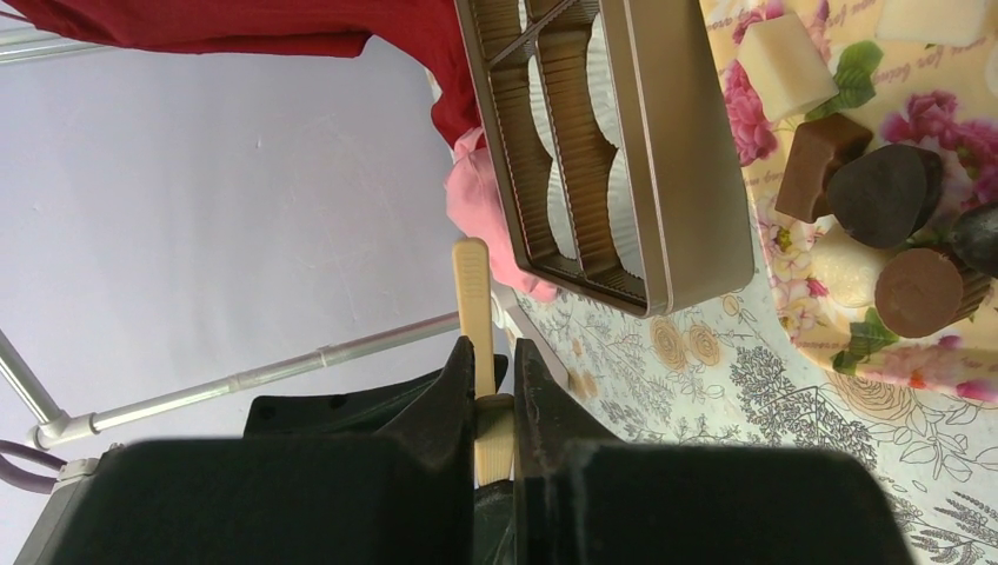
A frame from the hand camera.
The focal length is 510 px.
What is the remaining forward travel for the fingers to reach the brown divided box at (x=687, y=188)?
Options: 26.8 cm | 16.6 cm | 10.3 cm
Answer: 10.3 cm
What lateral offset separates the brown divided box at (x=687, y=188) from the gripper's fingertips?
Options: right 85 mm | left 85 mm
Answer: right 85 mm
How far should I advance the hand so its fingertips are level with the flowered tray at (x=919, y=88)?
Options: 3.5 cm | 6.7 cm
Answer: 6.7 cm
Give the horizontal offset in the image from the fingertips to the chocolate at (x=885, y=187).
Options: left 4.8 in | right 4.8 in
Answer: right 4.8 in
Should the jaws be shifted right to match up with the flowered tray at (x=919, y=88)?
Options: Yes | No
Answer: Yes
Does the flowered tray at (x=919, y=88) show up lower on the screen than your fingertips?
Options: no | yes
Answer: no
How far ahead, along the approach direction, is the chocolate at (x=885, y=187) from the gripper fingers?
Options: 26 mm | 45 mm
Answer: 45 mm
